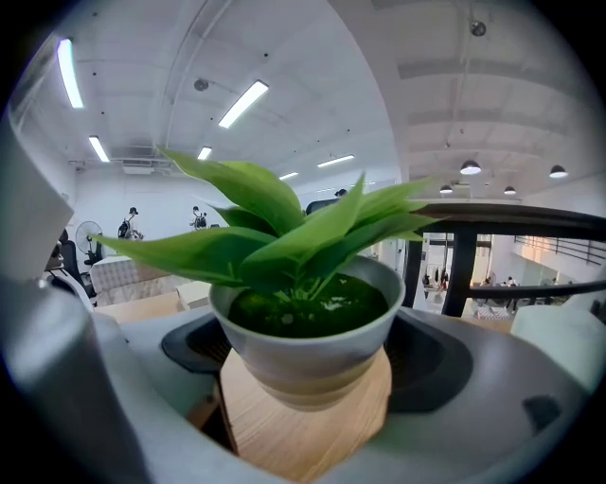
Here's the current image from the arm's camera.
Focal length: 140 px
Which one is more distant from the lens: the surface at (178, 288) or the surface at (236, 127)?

the surface at (236, 127)

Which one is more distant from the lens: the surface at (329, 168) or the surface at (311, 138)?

the surface at (329, 168)

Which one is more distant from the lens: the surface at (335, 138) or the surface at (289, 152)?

the surface at (289, 152)

